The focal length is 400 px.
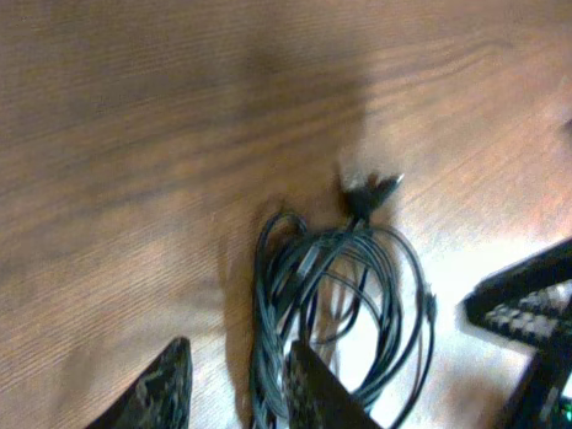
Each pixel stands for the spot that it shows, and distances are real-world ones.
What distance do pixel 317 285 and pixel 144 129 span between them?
122 millimetres

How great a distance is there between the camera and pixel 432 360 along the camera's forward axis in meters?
0.30

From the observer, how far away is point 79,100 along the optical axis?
0.472ft

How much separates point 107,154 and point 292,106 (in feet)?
0.34

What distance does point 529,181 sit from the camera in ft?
1.44

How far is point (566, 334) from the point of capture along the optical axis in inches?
7.52

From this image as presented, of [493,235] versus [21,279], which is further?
[493,235]

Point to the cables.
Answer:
(346, 291)

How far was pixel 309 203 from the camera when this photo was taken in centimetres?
22.3

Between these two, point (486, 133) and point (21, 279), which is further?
point (486, 133)

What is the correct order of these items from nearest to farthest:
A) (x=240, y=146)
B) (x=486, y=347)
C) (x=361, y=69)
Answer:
(x=240, y=146), (x=361, y=69), (x=486, y=347)

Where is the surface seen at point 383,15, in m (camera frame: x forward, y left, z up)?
(0.274, -0.064, 0.133)

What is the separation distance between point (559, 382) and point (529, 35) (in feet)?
1.17

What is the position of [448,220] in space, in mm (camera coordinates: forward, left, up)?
(323, -125, -5)

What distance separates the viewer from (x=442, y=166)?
0.32 m

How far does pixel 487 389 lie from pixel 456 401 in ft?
0.18

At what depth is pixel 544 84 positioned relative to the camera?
0.47 m

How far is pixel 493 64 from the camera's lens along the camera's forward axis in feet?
1.26
